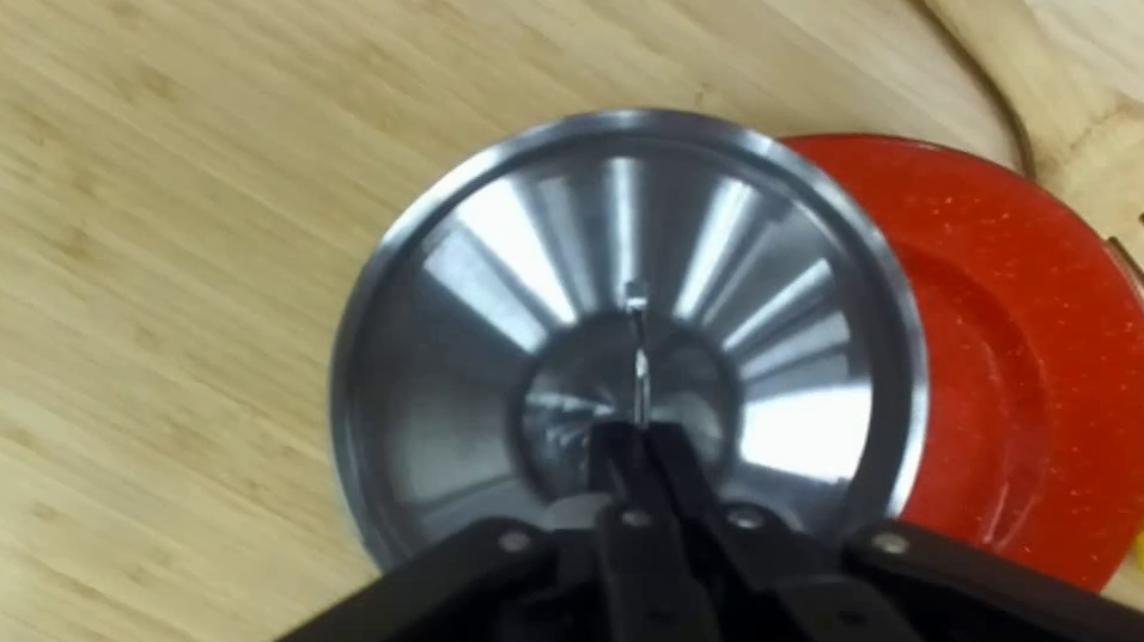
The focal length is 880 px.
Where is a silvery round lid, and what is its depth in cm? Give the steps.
Location: (634, 236)
Endpoints: (335, 349), (915, 313)
Span in the image = √((915 − 335)² + (349 − 313)²) = 581 px
True span ≈ 11.9 cm
Distance = focal length × true span ÷ span in the image = 880 × 11.9 ÷ 581 = 18.0 cm
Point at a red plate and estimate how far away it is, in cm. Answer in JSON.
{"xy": [1044, 441], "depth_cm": 31.8}
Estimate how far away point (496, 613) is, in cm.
11.3
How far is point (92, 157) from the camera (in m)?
0.326
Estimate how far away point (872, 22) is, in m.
0.284
